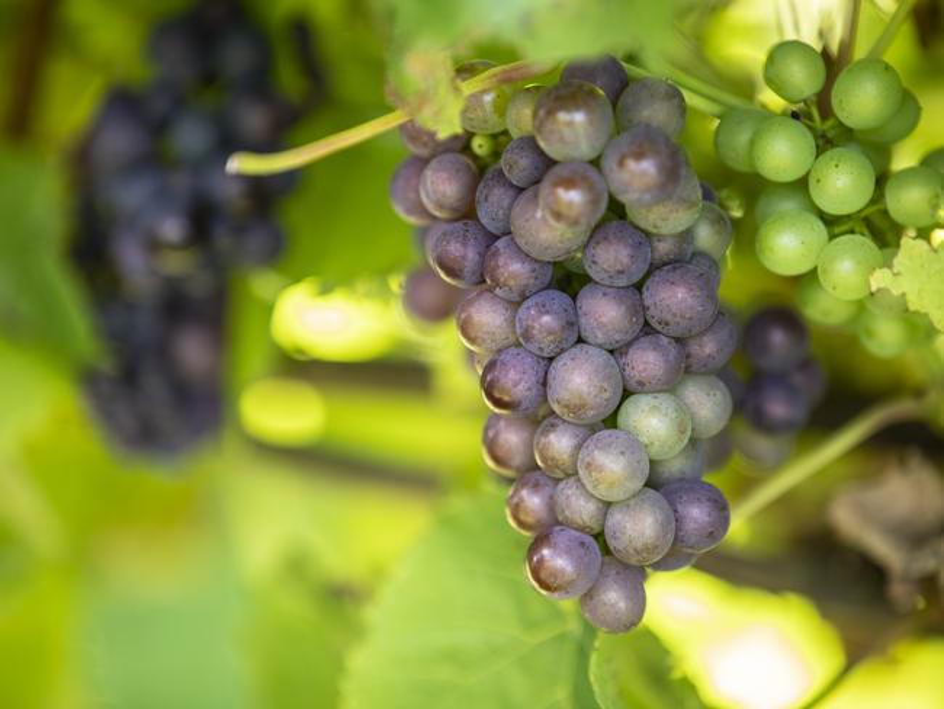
Please report the distance between the lens and the green grape located at (867, 93). Approx. 14.2 inches.
Estimate, in the real 3D scene, the distance from the purple grape bunch located at (583, 323) to the grape stem located at (372, 125). Approx. 2.4 inches.
Along the viewing direction, how far away is the purple grape bunch located at (583, 323)? Approx. 13.9 inches.
how far the spot at pixel (811, 173) from the unripe green grape located at (848, 266) Approx. 0.8 inches.
What is the Euclidean distance between the green grape located at (867, 93) and the spot at pixel (572, 163)? Approx. 2.6 inches.
What is the distance between the camera and the unripe green grape located at (848, 266)? Approx. 14.4 inches.
Give me the depth of the spot at pixel (572, 163). Approx. 13.3 inches.
